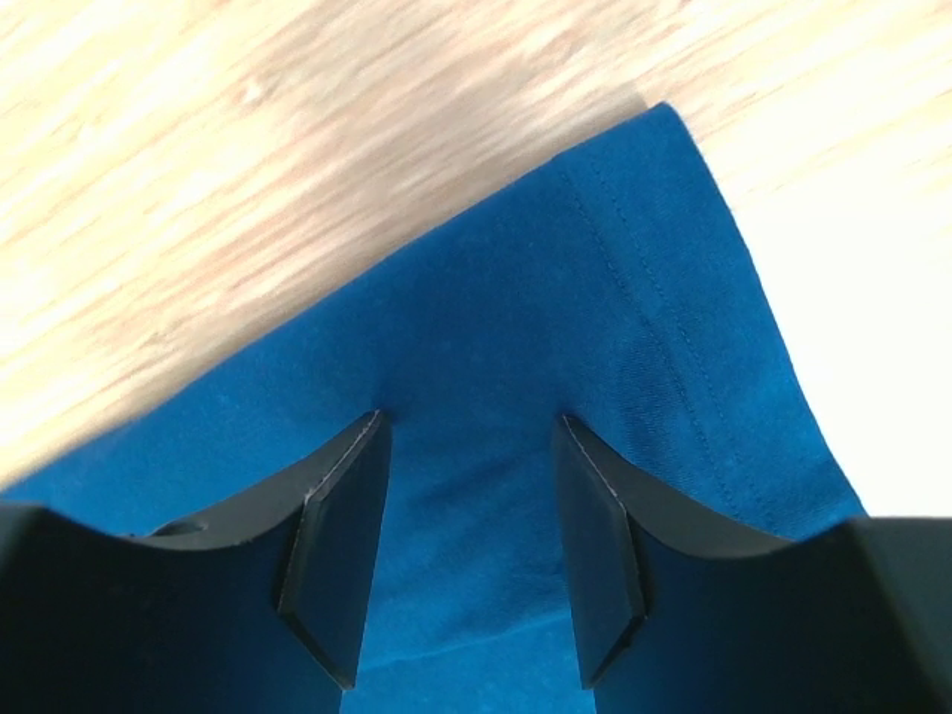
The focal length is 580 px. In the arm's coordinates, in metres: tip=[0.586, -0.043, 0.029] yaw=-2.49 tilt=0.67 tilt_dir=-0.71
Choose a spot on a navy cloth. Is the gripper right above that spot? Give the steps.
Navy cloth: pixel (592, 293)
Spot straight below the gripper: (468, 423)
Gap right in the picture ≈ 0.030 m
Gap up in the picture ≈ 0.035 m
Picture right, in the arm's axes = (cos(yaw), sin(yaw)) = (cos(-2.49), sin(-2.49)) = (-0.795, -0.606)
Picture up, in the arm's axes = (-sin(yaw), cos(yaw)) = (0.606, -0.795)
Move = gap right * picture right + gap up * picture up = 0.030 * (-0.795, -0.606) + 0.035 * (0.606, -0.795) = (-0.003, -0.046) m
Target = tip + move = (0.586, -0.043) + (-0.003, -0.046) = (0.583, -0.089) m
Length of the move = sqrt((-0.003)^2 + (-0.046)^2) = 0.046 m
Lined up (within 0.02 m)? 0.046 >= 0.02, so no
